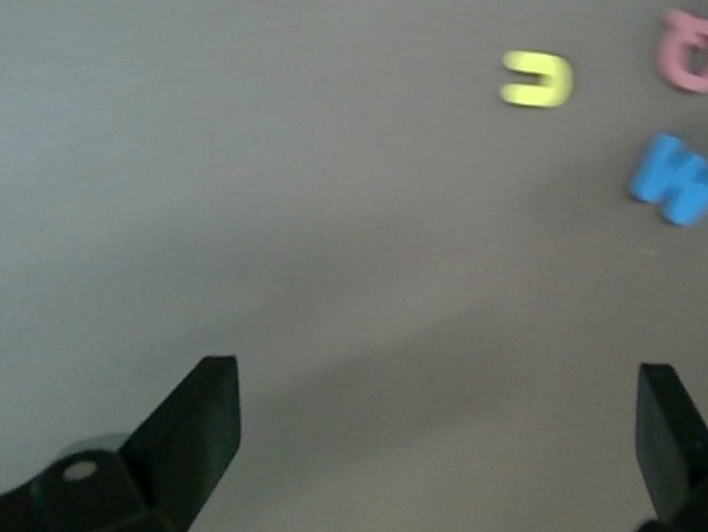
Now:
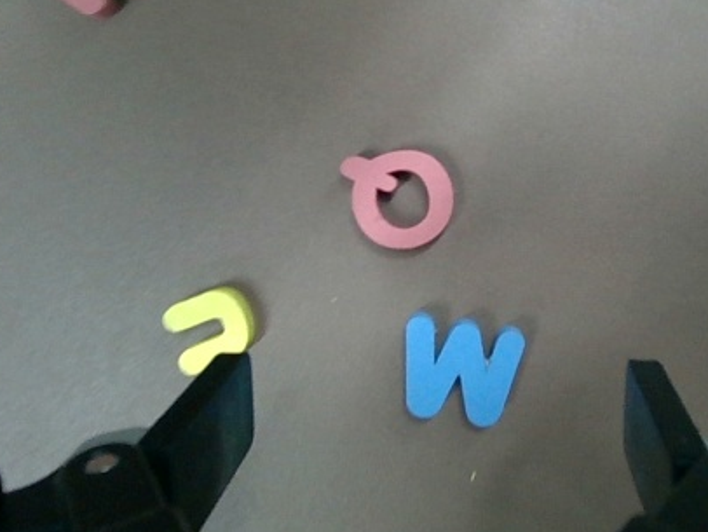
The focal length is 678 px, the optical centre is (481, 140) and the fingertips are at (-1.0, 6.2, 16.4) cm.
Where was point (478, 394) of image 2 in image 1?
[684, 203]
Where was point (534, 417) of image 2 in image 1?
out of view
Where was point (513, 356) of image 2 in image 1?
out of view
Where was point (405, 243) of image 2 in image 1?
[683, 83]
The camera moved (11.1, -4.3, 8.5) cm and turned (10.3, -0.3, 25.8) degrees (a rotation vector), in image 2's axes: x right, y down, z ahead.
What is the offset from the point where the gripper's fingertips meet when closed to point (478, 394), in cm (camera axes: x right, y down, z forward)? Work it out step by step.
Same point in image 1: (684, 203)
Lens distortion: small
Corrected for the turn = (684, 203) rotated by (-10.3, 0.3, -25.8) degrees = (727, 226)
Shift in x = 727 - 478 = 249 px
Pixels from centre = 727 - 481 = 246 px
Depth = (focal length * move right - pixels from centre * move ahead) / shift = (678 * 11.1 - 246 * 8.5) / 249 = (7525.8 - 2091) / 249 = 5434.8 / 249 = 21.8 cm
Right of the camera = (x - centre x) * depth / focal length = (478 - 481) * 21.8 / 678 = -0.1 cm
Down from the camera = (y - centre y) * depth / focal length = (394 - 140) * 21.8 / 678 = 8.2 cm
From the fingertips = (right, down, depth) - fingertips = (-0.1, 8.2, 21.8) - (-1.0, 6.2, 16.4) = (0.9, 2.0, 5.4) cm
Would the fingertips close on that exact spot? no
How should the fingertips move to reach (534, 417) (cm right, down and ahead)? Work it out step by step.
Same point in image 1: out of view, so can't triangulate
Depth: about 22.1 cm
Right of the camera = (x - centre x) * depth / focal length = (534 - 481) * 22.1 / 678 = 1.7 cm
Down from the camera = (y - centre y) * depth / focal length = (417 - 140) * 22.1 / 678 = 9.0 cm
From the fingertips = (right, down, depth) - fingertips = (1.7, 9.0, 22.1) - (-1.0, 6.2, 16.4) = (2.7, 2.8, 5.7) cm
Would the fingertips close on that exact spot? no
